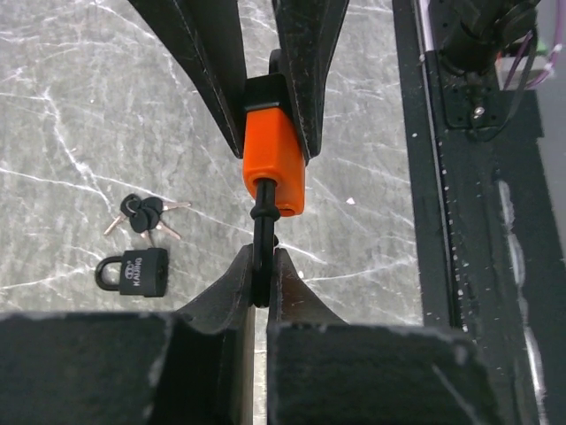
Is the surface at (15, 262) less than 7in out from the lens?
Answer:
no
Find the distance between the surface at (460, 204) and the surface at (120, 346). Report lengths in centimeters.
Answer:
43.6cm
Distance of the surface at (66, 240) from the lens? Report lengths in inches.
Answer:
17.4in
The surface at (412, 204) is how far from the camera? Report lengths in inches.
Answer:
16.3in
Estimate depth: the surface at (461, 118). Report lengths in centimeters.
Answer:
42.4cm
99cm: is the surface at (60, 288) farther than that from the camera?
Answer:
no
